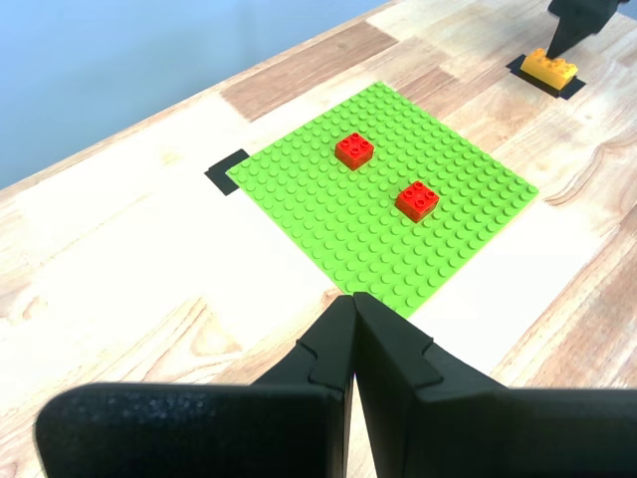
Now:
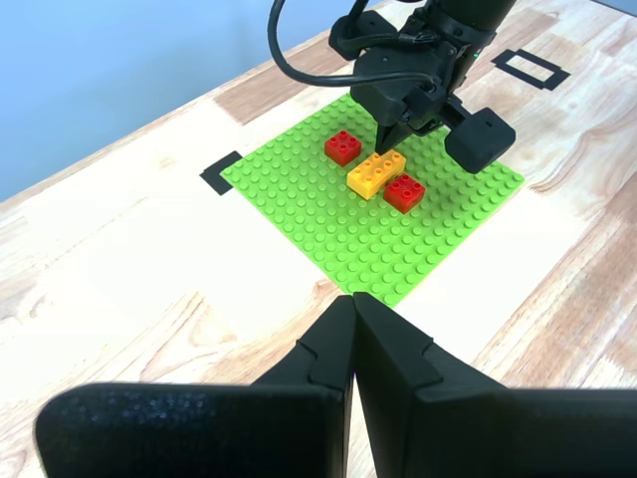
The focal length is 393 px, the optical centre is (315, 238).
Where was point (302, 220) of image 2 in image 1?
[311, 226]
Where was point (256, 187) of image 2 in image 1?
[263, 189]
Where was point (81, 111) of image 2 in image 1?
[77, 95]
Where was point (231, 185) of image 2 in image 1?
[237, 185]
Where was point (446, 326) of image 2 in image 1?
[458, 342]
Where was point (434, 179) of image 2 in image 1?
[447, 188]
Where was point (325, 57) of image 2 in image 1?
[336, 54]
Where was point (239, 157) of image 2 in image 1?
[246, 156]
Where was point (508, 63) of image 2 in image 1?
[523, 69]
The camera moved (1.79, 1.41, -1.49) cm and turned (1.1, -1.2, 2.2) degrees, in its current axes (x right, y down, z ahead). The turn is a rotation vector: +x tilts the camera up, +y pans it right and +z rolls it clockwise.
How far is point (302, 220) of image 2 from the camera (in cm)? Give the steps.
In image 1: (311, 226)
Lens distortion: small
With the camera's turn undone = (311, 226) rotated by (-1.1, 1.2, -2.2) degrees = (319, 234)
Parallax in x = 319 − 302 = 17 px
Pixels from centre = 319 − 315 = 4 px
Depth = (focal length × move right − pixels from centre × move ahead) ÷ parallax = (393 × 1.79 − 4 × (-1.49)) ÷ 17 = (703.47 − (-5.96)) ÷ 17 = 709.43 ÷ 17 = 41.7 cm
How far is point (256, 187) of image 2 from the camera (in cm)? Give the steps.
In image 1: (263, 189)
Lens distortion: small
With the camera's turn undone = (263, 189) rotated by (-1.1, 1.2, -2.2) degrees = (270, 199)
Parallax in x = 270 − 256 = 14 px
Pixels from centre = 270 − 315 = -45 px
Depth = (focal length × move right − pixels from centre × move ahead) ÷ parallax = (393 × 1.79 − (-45) × (-1.49)) ÷ 14 = (703.47 − 67.05) ÷ 14 = 636.42 ÷ 14 = 45.5 cm
